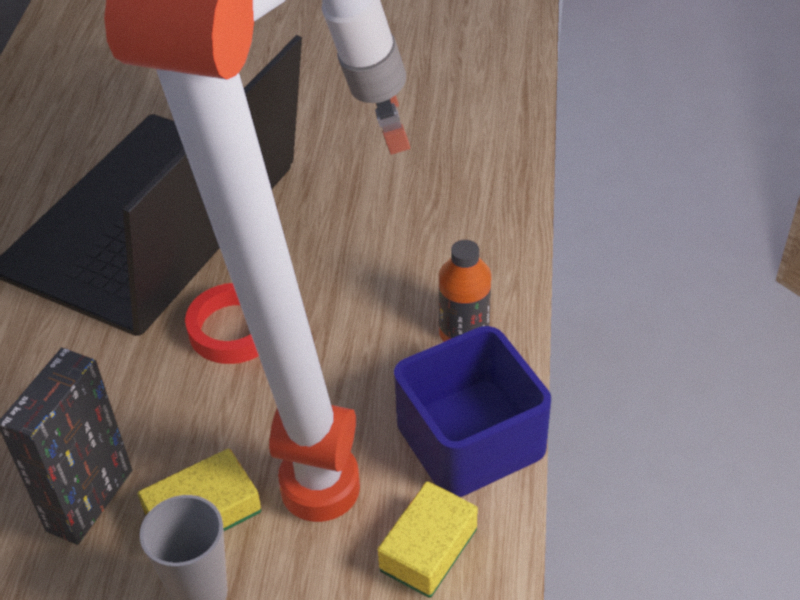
Q1. Using depth, how far is the bottle at [463, 291] from the cup at [184, 541]? (in m)
A1. 0.39 m.

Q2. Say whether the bottle at [463, 291] is located less than 2 m from the camera that shot this.
A2. Yep.

Q3. How much more depth does pixel [694, 229] have than the cup at [184, 541]? (in m)
A3. 1.66 m.

Q4. Pixel [227, 325] or the box at [67, 445], which one's closer?
A4. The box at [67, 445].

Q5. Tell me the distance between the camera and the laptop at [156, 221]. (in m)
A5. 1.27 m.

Q6. State how much farther from the camera pixel [561, 410] is than pixel [374, 564]. (in m)
A6. 1.28 m.

Q7. Who is nearer to the camera, pixel [543, 535] or pixel [181, 82]?
A7. Pixel [181, 82].

